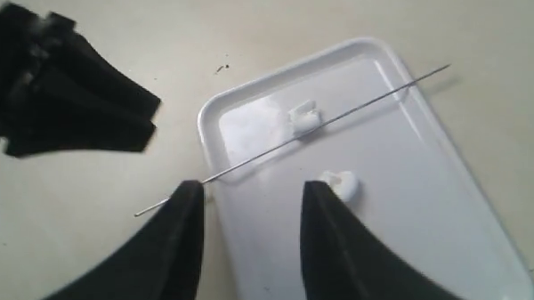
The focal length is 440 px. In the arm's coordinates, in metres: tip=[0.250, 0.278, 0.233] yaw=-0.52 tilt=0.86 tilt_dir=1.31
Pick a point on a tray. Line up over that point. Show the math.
Tray: pixel (422, 203)
Going straight down, the gripper lands at: (337, 279)
Gap right in the image ≈ 0.069 m
Gap up in the image ≈ 0.055 m
Image right, in the arm's axes = (cos(yaw), sin(yaw)) = (cos(-0.52), sin(-0.52)) = (0.868, -0.497)
Image up, in the arm's axes = (-sin(yaw), cos(yaw)) = (0.497, 0.868)
Move = gap right · image right + gap up · image up = 0.069 · (0.868, -0.497) + 0.055 · (0.497, 0.868) = (0.087, 0.013) m
Target = tip + move = (0.250, 0.278) + (0.087, 0.013) = (0.337, 0.291) m
Distance to move = √(0.087² + 0.013²) = 0.088 m
Lined up before moving (within 0.02 m)? 0.088 ≥ 0.02, so no
